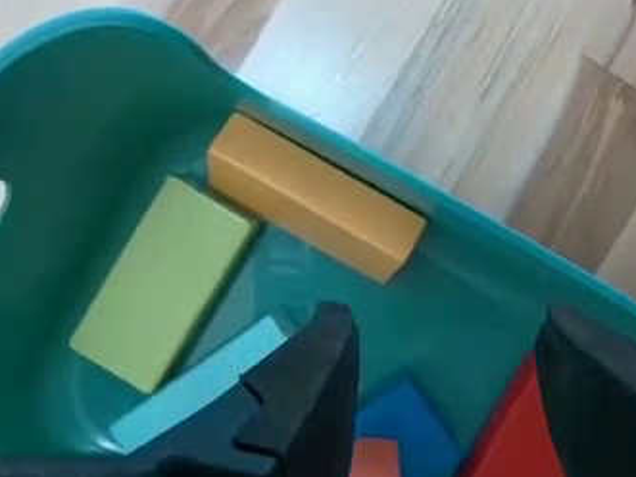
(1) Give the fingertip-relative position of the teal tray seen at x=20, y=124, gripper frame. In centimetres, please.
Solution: left by 8.9; up by 3.1; forward by 3.5
